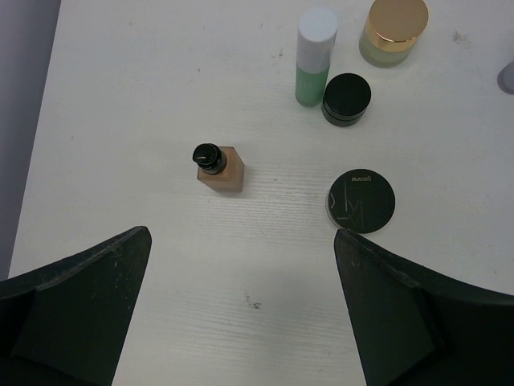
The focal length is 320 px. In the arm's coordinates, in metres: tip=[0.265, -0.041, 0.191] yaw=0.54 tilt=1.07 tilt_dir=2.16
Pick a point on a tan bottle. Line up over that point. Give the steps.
Tan bottle: at (220, 164)
Going straight down, the gripper lands at: (263, 245)
Offset right in the image ≈ -0.031 m
Offset up in the image ≈ 0.063 m
Image right, in the arm's axes = (cos(yaw), sin(yaw)) = (cos(0.54), sin(0.54)) = (0.858, 0.514)
Image up, in the arm's axes = (-sin(yaw), cos(yaw)) = (-0.514, 0.858)
Move = offset right * image right + offset up * image up = -0.031 * (0.858, 0.514) + 0.063 * (-0.514, 0.858) = (-0.059, 0.038) m
New position = tip + move = (0.265, -0.041) + (-0.059, 0.038) = (0.206, -0.003) m
Distance to move = sqrt((-0.059)^2 + 0.038^2) = 0.070 m
Already lined up (within 0.02 m)? 0.070 >= 0.02, so no
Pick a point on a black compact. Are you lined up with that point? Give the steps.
Black compact: at (347, 96)
Going straight down, the gripper lands at: (263, 245)
Offset right in the image ≈ 0.083 m
Offset up in the image ≈ 0.141 m
Image right, in the arm's axes = (cos(yaw), sin(yaw)) = (cos(0.54), sin(0.54)) = (0.858, 0.514)
Image up, in the arm's axes = (-sin(yaw), cos(yaw)) = (-0.514, 0.858)
Move = offset right * image right + offset up * image up = 0.083 * (0.858, 0.514) + 0.141 * (-0.514, 0.858) = (-0.001, 0.164) m
New position = tip + move = (0.265, -0.041) + (-0.001, 0.164) = (0.264, 0.123) m
Distance to move = sqrt((-0.001)^2 + 0.164^2) = 0.164 m
Lined up (within 0.02 m)? 0.164 >= 0.02, so no
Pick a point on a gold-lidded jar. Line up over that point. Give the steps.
Gold-lidded jar: at (395, 24)
Going straight down, the gripper lands at: (263, 245)
Offset right in the image ≈ 0.128 m
Offset up in the image ≈ 0.206 m
Image right, in the arm's axes = (cos(yaw), sin(yaw)) = (cos(0.54), sin(0.54)) = (0.858, 0.514)
Image up, in the arm's axes = (-sin(yaw), cos(yaw)) = (-0.514, 0.858)
Move = offset right * image right + offset up * image up = 0.128 * (0.858, 0.514) + 0.206 * (-0.514, 0.858) = (0.004, 0.243) m
New position = tip + move = (0.265, -0.041) + (0.004, 0.243) = (0.269, 0.202) m
Distance to move = sqrt(0.004^2 + 0.243^2) = 0.243 m
Already lined up (within 0.02 m)? 0.243 >= 0.02, so no
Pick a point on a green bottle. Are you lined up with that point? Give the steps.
Green bottle: at (318, 22)
Going straight down, the gripper lands at: (263, 245)
Offset right in the image ≈ 0.047 m
Offset up in the image ≈ 0.158 m
Image right, in the arm's axes = (cos(yaw), sin(yaw)) = (cos(0.54), sin(0.54)) = (0.858, 0.514)
Image up, in the arm's axes = (-sin(yaw), cos(yaw)) = (-0.514, 0.858)
Move = offset right * image right + offset up * image up = 0.047 * (0.858, 0.514) + 0.158 * (-0.514, 0.858) = (-0.041, 0.160) m
New position = tip + move = (0.265, -0.041) + (-0.041, 0.160) = (0.224, 0.119) m
Distance to move = sqrt((-0.041)^2 + 0.160^2) = 0.165 m
Lined up (within 0.02 m)? 0.165 >= 0.02, so no
